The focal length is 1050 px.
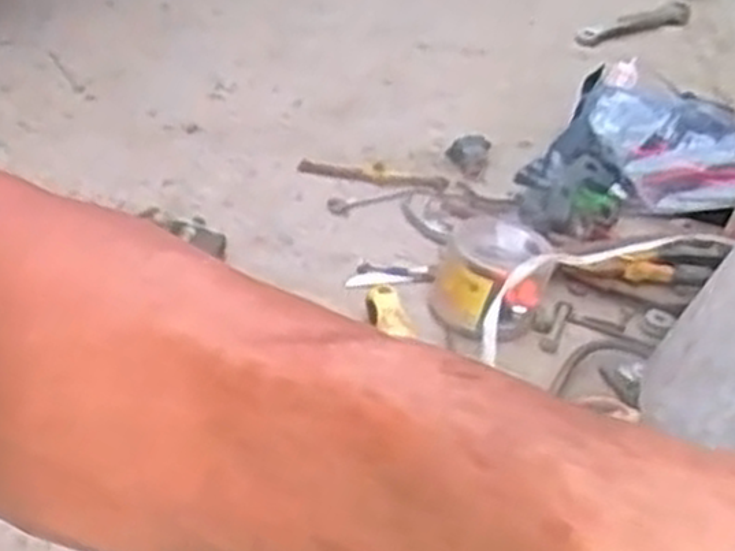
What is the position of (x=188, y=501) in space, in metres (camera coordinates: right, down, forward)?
(-0.043, 0.054, 0.244)

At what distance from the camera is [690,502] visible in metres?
0.186

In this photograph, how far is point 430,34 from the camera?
141.2 cm

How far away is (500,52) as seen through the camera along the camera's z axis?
1.400 meters

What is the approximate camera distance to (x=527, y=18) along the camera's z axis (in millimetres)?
1505

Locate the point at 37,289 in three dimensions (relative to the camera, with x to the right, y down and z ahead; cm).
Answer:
(-8.5, 0.3, 26.1)

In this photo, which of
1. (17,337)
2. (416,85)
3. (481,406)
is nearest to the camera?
(481,406)

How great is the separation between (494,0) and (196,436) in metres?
1.396

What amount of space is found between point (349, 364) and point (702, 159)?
0.915 meters

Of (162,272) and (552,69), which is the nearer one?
(162,272)

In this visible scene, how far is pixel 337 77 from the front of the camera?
51.13 inches

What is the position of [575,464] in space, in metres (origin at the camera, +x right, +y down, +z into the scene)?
(0.036, 0.034, 0.193)

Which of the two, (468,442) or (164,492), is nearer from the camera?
(468,442)

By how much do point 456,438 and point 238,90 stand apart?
1047 millimetres

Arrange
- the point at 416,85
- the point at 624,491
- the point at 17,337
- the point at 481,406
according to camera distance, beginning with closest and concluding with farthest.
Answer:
the point at 624,491 < the point at 481,406 < the point at 17,337 < the point at 416,85

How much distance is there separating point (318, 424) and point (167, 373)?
4.3 centimetres

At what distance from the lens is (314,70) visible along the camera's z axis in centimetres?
130.2

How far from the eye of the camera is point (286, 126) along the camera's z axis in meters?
1.137

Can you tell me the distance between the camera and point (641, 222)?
1043 millimetres

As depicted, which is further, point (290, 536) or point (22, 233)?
point (22, 233)

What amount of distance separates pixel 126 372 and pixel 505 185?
85.2 centimetres

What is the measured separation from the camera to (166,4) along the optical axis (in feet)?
4.427

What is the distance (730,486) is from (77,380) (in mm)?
146
